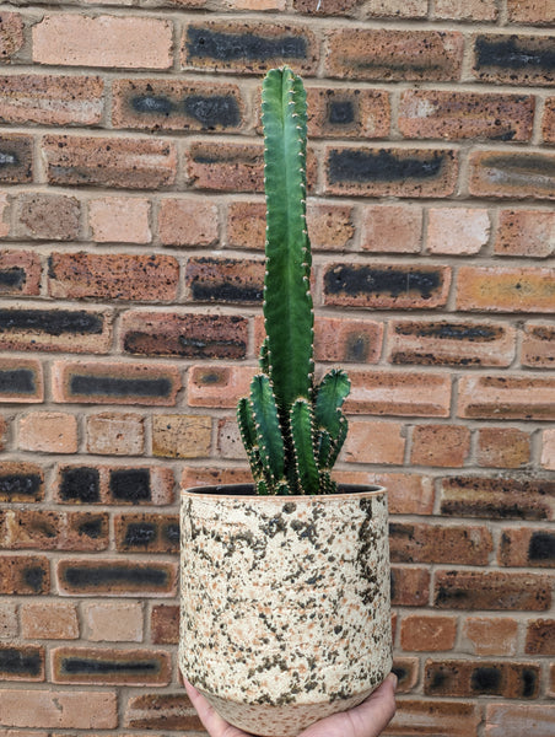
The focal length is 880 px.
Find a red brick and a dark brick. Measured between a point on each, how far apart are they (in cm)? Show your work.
Red brick: pixel (394, 54), depth ≈ 129.6 cm
Dark brick: pixel (248, 47), depth ≈ 129.4 cm
Offset in the image plane ≈ 21.5 cm
Depth offset = 129.6 - 129.4 = 0.2 cm
Distance = sqrt(offset in the image plane^2 + depth offset^2) = sqrt(21.5^2 + 0.2^2) = 21.5 cm
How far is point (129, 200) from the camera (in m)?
1.319
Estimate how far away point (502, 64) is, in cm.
129.6
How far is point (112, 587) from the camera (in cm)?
135.4
